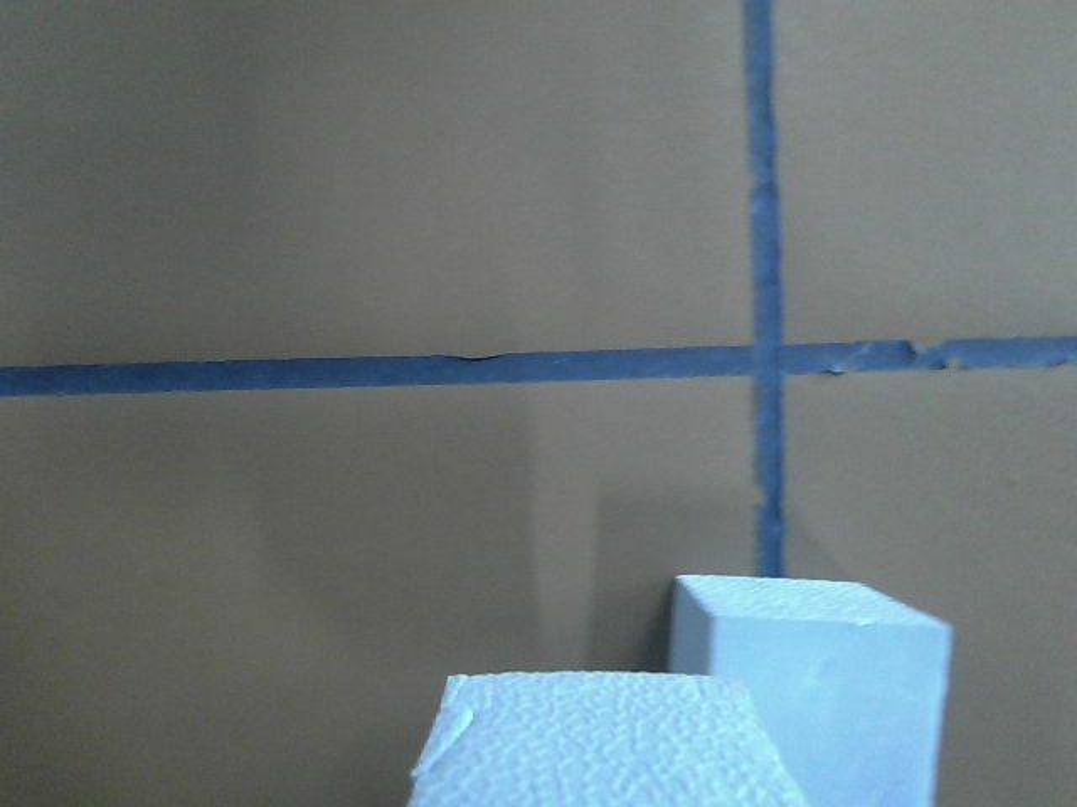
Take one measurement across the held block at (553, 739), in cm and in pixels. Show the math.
Real size ~ 6.6 cm
Endpoints: (428, 739), (771, 739)
Apparent size = 771 - 428 = 343 px
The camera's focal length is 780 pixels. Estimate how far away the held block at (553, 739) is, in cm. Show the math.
Distance = focal length * real size / apparent size = 780 * 6.6 / 343 = 15.0 cm
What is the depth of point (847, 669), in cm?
19.2
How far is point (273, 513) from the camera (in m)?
0.253
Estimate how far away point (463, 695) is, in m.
0.164
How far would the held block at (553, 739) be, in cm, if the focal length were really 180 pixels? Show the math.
Distance = focal length * real size / apparent size = 180 * 6.6 / 343 = 3.5 cm
